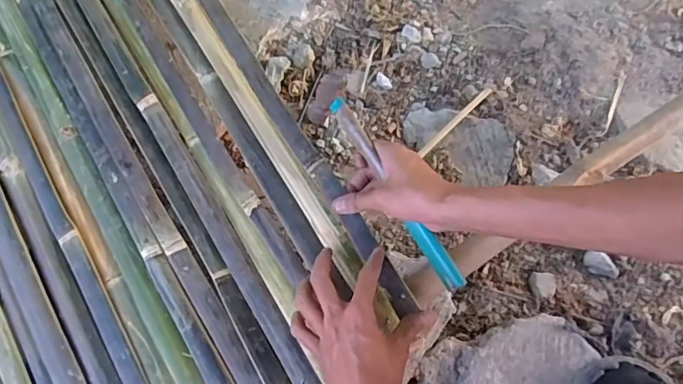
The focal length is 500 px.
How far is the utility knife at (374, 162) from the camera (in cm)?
57.2
